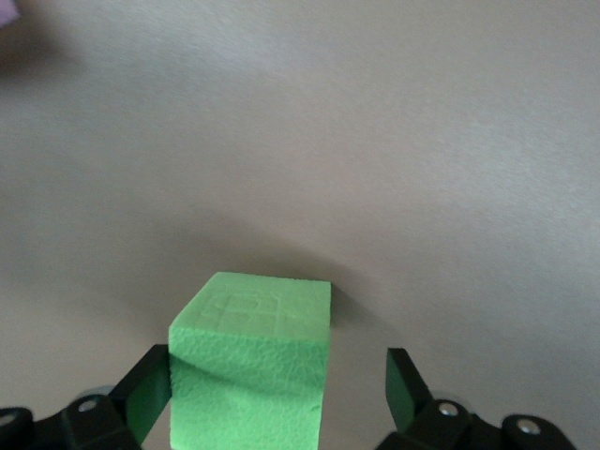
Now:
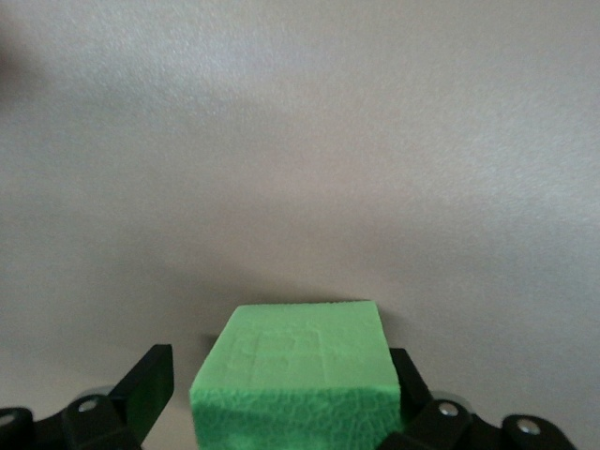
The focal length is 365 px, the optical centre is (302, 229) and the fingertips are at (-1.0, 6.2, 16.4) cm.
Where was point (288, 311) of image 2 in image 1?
[257, 281]
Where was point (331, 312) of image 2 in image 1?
[292, 286]
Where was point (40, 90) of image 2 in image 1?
[77, 74]
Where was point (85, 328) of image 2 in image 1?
[92, 280]
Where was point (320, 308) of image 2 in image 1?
[284, 282]
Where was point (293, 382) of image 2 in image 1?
[249, 331]
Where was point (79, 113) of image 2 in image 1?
[107, 96]
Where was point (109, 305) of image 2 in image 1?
[114, 262]
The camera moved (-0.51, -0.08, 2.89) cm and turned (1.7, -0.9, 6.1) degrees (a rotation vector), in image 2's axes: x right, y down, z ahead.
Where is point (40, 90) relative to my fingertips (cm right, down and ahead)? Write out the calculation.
Same point in image 1: (77, 74)
Lens distortion: small
Corrected for the turn = (77, 74) rotated by (-1.7, 0.9, -6.1) degrees = (73, 112)
Shift in x = 73 − 40 = 33 px
Pixels from centre = 73 − 302 = -229 px
Depth = (focal length × move right − pixels from centre × move ahead) ÷ shift = (365 × (-0.51) − (-229) × 2.89) ÷ 33 = (-186.15 − (-661.81)) ÷ 33 = 475.66 ÷ 33 = 14.4 cm
Right of the camera ≈ -10.5 cm
Down from the camera ≈ -5.5 cm
Offset = (right, down, depth) − fingertips = (-10.5, -5.5, 14.4) − (-1.0, 6.2, 16.4) = (-9.5, -11.7, -2.0) cm
If I closed now, would that point be between the fingertips? no
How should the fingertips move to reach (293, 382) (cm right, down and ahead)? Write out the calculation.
Same point in image 1: (249, 331)
Lens distortion: small
Corrected for the turn = (249, 331) rotated by (-1.7, 0.9, -6.1) degrees = (266, 347)
Shift in y = 347 − 382 = -35 px
Pixels from centre = 347 − 229 = 118 px
Depth = (focal length × move down − pixels from centre × move ahead) ÷ shift = (365 × (-0.08) − 118 × 2.89) ÷ (-35) = (-29.2 − 341.02) ÷ (-35) = -370.22 ÷ (-35) = 10.6 cm
Right of the camera = (x − centre x) × depth ÷ focal length = (293 − 302) × 10.6 ÷ 365 = -0.3 cm
Down from the camera = (y − centre y) × depth ÷ focal length = (382 − 229) × 10.6 ÷ 365 = 4.4 cm
Offset = (right, down, depth) − fingertips = (-0.3, 4.4, 10.6) − (-1.0, 6.2, 16.4) = (0.7, -1.8, -5.8) cm
If I closed now, would that point be between the fingertips? no
